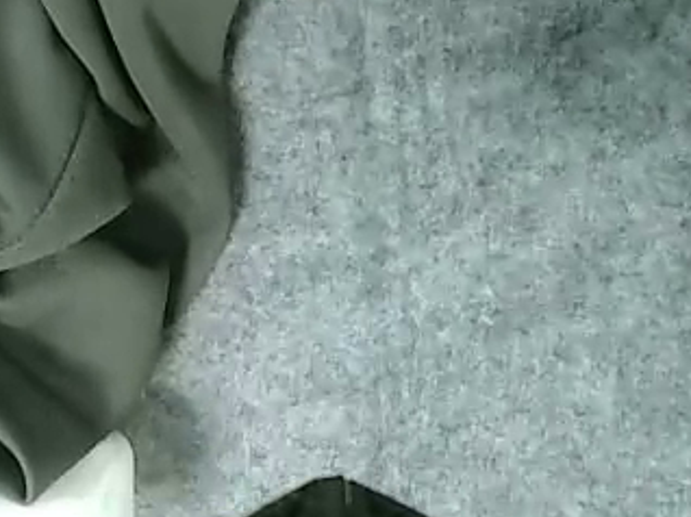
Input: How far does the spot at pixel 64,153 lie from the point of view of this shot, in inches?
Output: Estimated at 7.5 in.
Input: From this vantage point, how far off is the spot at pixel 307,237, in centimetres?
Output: It's roughly 21.8 cm from the lens.
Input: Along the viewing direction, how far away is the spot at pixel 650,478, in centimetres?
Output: 21.8 cm, roughly.
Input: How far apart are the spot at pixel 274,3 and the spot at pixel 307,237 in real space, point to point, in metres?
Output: About 0.049 m.
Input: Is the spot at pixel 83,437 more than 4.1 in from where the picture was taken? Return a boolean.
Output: True
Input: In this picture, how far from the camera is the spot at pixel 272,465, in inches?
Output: Its depth is about 9.1 in.
